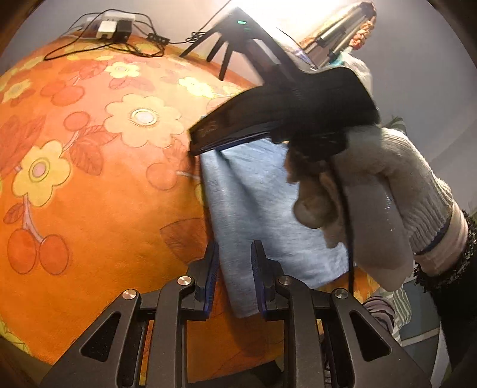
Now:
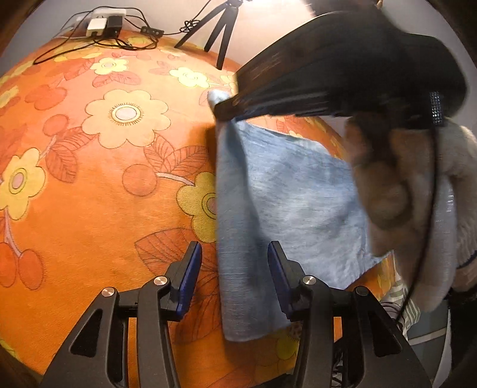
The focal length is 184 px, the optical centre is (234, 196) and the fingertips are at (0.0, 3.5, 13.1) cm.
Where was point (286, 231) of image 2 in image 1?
[283, 225]
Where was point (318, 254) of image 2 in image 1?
[312, 247]
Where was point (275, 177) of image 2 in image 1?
[274, 180]
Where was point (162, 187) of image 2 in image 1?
[182, 183]
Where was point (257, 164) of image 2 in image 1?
[258, 167]
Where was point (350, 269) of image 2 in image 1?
[341, 262]
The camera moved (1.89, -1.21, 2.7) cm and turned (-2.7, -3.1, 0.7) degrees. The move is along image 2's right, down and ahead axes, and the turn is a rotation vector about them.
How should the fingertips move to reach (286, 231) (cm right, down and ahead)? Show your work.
Same point in image 1: (283, 225)
Lens distortion: small
Without the rotation = (283, 225) rotated by (2.7, 3.1, -0.7) degrees = (294, 216)
Disparity in y = 216 − 231 = -15 px
Pixels from centre = 216 − 196 = 20 px
Depth = (focal length × move down − pixels from centre × move ahead) ÷ disparity = (184 × (-1.21) − 20 × 2.7) ÷ (-15) = (-222.64 − 54) ÷ (-15) = -276.64 ÷ (-15) = 18.4 cm
Right of the camera ≈ 5.4 cm
Down from the camera ≈ 3.6 cm
Offset = (right, down, depth) − fingertips = (5.4, 3.6, 18.4) − (0.0, 3.5, 13.1) = (5.4, 0.1, 5.3) cm
If I closed now, would that point be between the fingertips? no
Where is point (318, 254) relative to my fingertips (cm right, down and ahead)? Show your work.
Same point in image 1: (312, 247)
Lens distortion: too large to triangulate
Depth by eye ≈ 20.4 cm
Right of the camera ≈ 10.5 cm
Down from the camera ≈ 7.2 cm
Offset = (right, down, depth) − fingertips = (10.5, 7.2, 20.4) − (0.0, 3.5, 13.1) = (10.5, 3.7, 7.3) cm
If I closed now, would that point be between the fingertips? no
